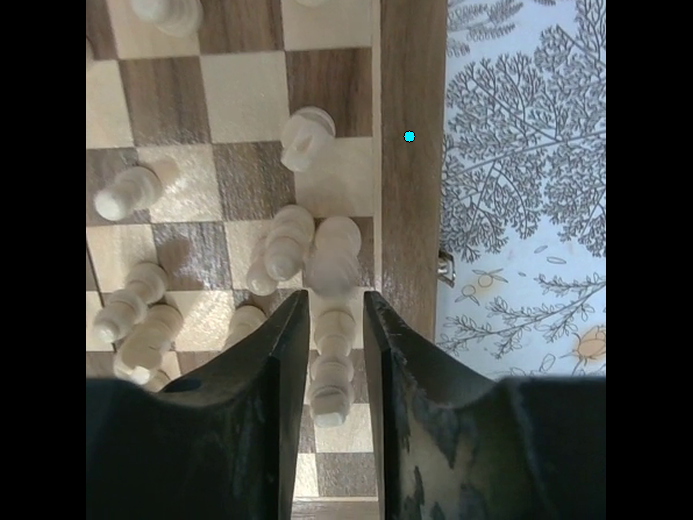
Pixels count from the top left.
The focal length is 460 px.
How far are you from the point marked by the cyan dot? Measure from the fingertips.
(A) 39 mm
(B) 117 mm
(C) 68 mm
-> (C)
